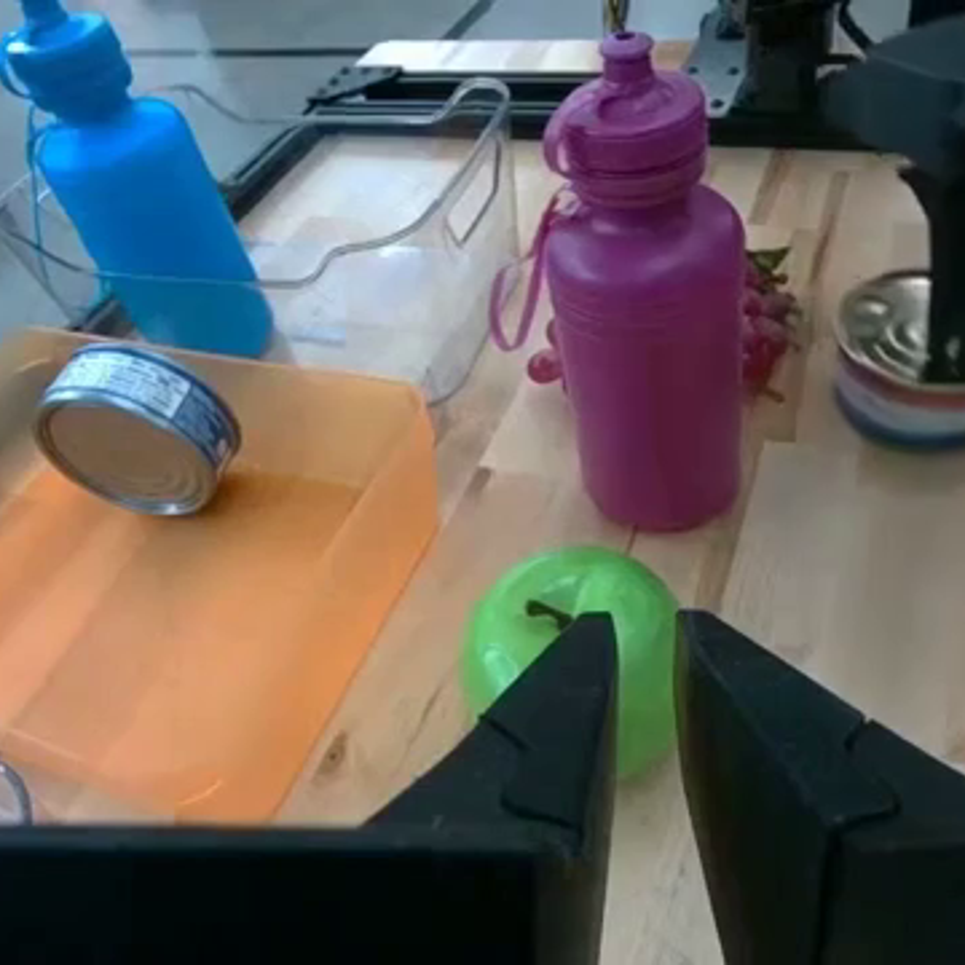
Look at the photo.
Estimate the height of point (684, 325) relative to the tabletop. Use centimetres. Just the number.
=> 11.1
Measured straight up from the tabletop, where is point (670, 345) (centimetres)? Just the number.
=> 10.5
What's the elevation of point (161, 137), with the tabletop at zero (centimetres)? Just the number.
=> 13.2
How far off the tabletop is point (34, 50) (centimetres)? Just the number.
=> 18.3
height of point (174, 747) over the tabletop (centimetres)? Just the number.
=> 0.0
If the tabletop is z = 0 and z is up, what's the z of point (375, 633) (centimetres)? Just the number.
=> 0.0
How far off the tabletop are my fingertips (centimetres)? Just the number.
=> 20.8
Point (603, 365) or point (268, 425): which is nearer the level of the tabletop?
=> point (268, 425)
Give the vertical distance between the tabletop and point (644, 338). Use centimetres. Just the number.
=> 10.9
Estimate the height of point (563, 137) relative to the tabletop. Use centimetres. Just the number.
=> 17.4
